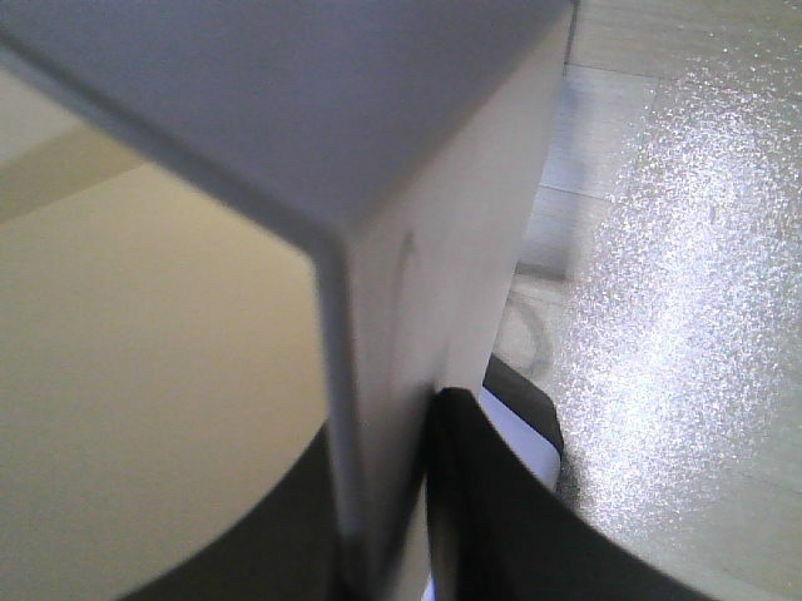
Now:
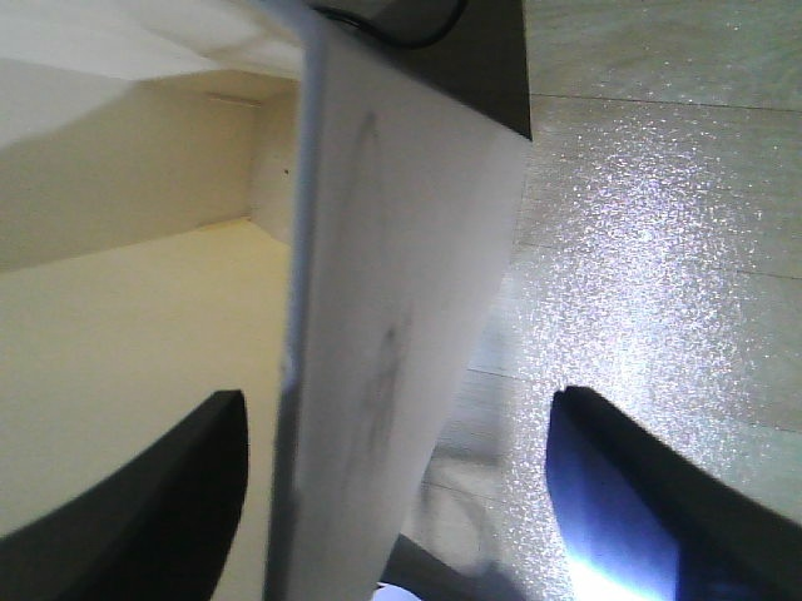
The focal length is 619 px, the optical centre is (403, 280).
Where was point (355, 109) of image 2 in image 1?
moved
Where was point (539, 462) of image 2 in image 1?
[602, 273]
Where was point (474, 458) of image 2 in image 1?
[543, 269]
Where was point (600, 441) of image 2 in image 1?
on the gripper
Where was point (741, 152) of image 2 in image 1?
out of view
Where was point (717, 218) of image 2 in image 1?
out of view
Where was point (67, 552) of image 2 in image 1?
on the gripper
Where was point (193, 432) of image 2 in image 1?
on the gripper
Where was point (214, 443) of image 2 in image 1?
on the gripper
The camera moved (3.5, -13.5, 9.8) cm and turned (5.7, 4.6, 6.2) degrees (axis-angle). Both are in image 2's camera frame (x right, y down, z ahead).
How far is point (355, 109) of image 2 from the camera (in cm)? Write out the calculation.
Same point in image 1: it moved, so can't triangulate
Estimated depth ≈ 11.2 cm
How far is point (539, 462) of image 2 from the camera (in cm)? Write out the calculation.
Same point in image 1: (602, 273)
Lens distortion: small
Corrected for the turn = (602, 273) rotated by (-5.7, -4.6, -6.2) degrees = (550, 316)
Disparity in y = 316 - 462 = -146 px
Pixels from centre = 316 - 280 = 36 px
Depth = (focal length * move down - pixels from centre * move ahead) / disparity = (619 * (-13.5) - 36 * 9.8) / (-146) = (-8356.5 - 352.8) / (-146) = -8709.3 / (-146) = 59.7 cm
